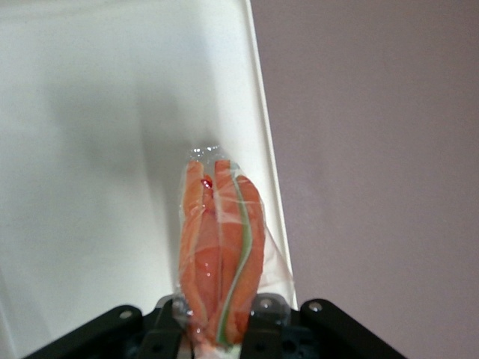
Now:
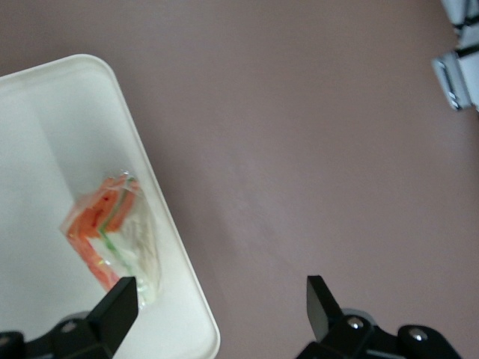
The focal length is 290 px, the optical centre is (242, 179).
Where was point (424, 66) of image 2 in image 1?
out of view
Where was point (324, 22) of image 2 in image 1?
out of view
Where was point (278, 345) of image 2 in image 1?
out of view
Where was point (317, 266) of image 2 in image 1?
[440, 311]
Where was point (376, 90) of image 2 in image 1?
out of view
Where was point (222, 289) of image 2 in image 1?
hidden
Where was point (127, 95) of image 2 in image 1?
[258, 39]
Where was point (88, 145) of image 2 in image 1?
[194, 99]
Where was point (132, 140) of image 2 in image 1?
[252, 104]
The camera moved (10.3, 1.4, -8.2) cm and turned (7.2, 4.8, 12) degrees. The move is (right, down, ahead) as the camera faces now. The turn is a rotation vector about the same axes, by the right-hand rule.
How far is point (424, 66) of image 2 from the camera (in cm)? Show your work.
Match in image 1: out of view, so can't triangulate
Depth by eye ≈ 38.8 cm
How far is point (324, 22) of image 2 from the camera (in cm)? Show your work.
Match in image 1: out of view, so can't triangulate
Depth by eye ≈ 36.6 cm
